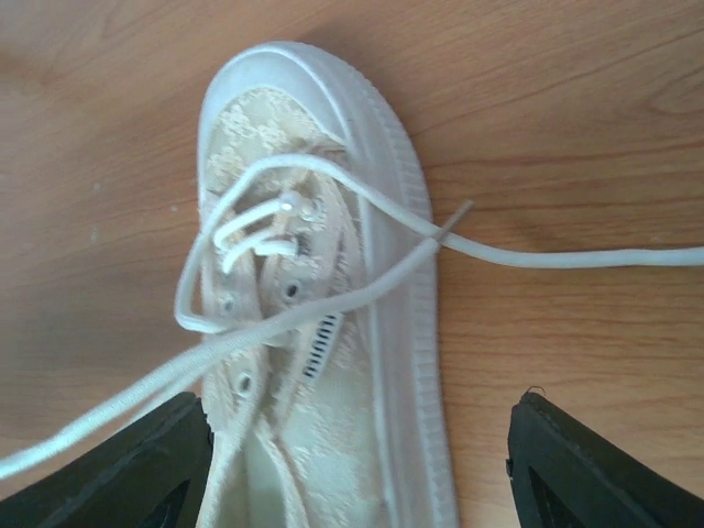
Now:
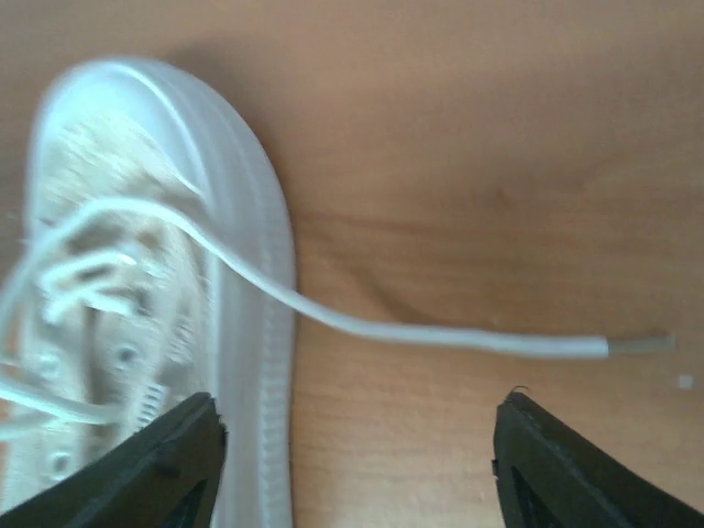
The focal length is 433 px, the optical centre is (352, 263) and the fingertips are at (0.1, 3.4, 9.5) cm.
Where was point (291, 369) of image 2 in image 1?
[437, 308]
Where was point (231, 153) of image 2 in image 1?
[368, 110]
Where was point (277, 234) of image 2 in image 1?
[413, 181]
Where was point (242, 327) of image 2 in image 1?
[392, 262]
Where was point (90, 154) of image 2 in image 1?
[246, 129]
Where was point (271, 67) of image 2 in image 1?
[389, 35]
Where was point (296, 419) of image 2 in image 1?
[444, 358]
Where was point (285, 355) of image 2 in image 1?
[431, 292]
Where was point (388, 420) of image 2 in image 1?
[543, 352]
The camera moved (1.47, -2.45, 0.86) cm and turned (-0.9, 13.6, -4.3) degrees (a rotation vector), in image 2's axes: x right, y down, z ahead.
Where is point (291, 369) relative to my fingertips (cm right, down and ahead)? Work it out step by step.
In image 1: (437, 308)
Lens distortion: small
Without the rotation = (437, 308) rotated by (0.9, -13.6, 4.3) degrees = (330, 303)
Disparity in y = 303 - 369 = -66 px
Pixels from centre = 303 - 263 = 40 px
Depth = (focal length * move down - pixels from centre * move ahead) / disparity = (433 * (-2.45) - 40 * 0.86) / (-66) = (-1060.85 - 34.4) / (-66) = -1095.25 / (-66) = 16.6 cm
Right of the camera = (x - centre x) * depth / focal length = (291 - 352) * 16.6 / 433 = -2.3 cm
Down from the camera = (y - centre y) * depth / focal length = (369 - 263) * 16.6 / 433 = 4.1 cm
Offset = (right, down, depth) - fingertips = (-2.3, 4.1, 16.6) - (0.1, 3.4, 9.5) = (-2.4, 0.7, 7.1) cm
Is that point where the fingertips would close? no
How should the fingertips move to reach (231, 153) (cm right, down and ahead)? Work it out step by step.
In image 1: (368, 110)
Lens distortion: small
Without the rotation = (368, 110) rotated by (0.9, -13.6, 4.3) degrees = (276, 97)
Disparity in y = 97 - 153 = -56 px
Pixels from centre = 97 - 263 = -166 px
Depth = (focal length * move down - pixels from centre * move ahead) / disparity = (433 * (-2.45) - (-166) * 0.86) / (-56) = (-1060.85 - (-142.76)) / (-56) = -918.09 / (-56) = 16.4 cm
Right of the camera = (x - centre x) * depth / focal length = (231 - 352) * 16.4 / 433 = -4.6 cm
Down from the camera = (y - centre y) * depth / focal length = (153 - 263) * 16.4 / 433 = -4.2 cm
Offset = (right, down, depth) - fingertips = (-4.6, -4.2, 16.4) - (0.1, 3.4, 9.5) = (-4.7, -7.6, 6.9) cm
Is that point where the fingertips would close? no
